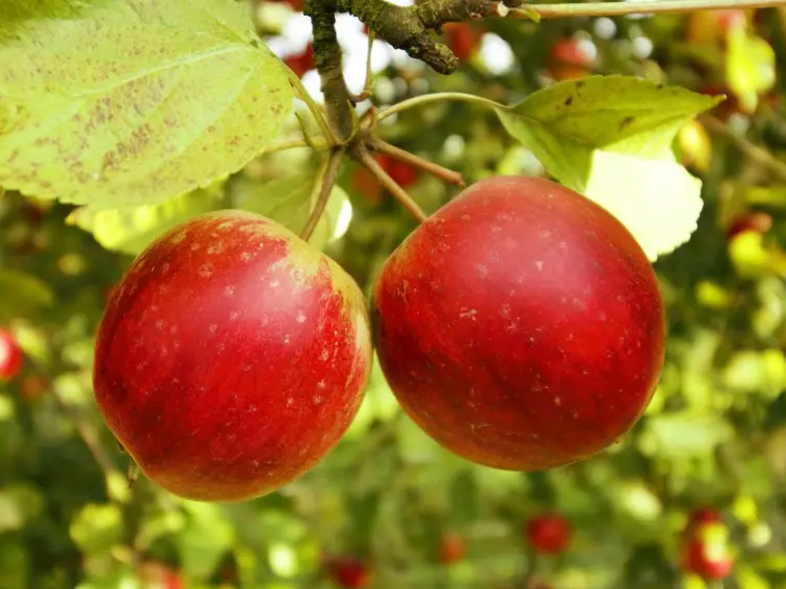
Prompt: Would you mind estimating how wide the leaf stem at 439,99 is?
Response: 0.2 cm

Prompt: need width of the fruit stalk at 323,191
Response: 0.3 cm

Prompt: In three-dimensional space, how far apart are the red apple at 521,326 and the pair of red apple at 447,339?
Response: 1.8 cm

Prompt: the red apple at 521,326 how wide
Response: 6.9 cm

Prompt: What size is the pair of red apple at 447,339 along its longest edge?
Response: 13.4 cm

